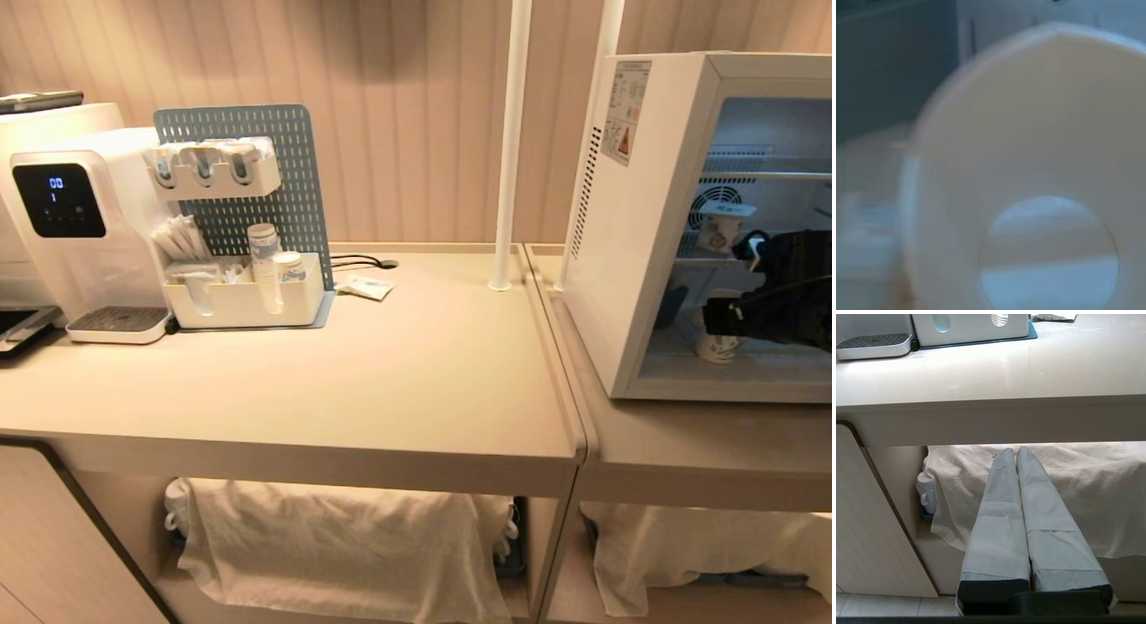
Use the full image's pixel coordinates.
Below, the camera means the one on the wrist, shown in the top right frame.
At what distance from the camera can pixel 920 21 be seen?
130 millimetres

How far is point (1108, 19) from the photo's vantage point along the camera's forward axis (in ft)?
0.664

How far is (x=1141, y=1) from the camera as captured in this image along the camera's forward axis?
0.675ft

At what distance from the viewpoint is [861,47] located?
13.3cm

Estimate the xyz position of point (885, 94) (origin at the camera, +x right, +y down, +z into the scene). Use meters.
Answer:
(-0.038, -0.022, 0.159)

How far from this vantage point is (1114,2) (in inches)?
8.10

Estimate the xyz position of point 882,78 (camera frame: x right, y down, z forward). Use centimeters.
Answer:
(-3.7, -2.6, 15.0)

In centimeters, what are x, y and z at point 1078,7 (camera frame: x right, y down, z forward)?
(4.2, -7.0, 20.6)

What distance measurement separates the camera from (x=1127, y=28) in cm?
20.0

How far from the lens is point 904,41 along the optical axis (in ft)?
0.444

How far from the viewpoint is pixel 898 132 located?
185 mm

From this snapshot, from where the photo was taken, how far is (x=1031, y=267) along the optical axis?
143mm
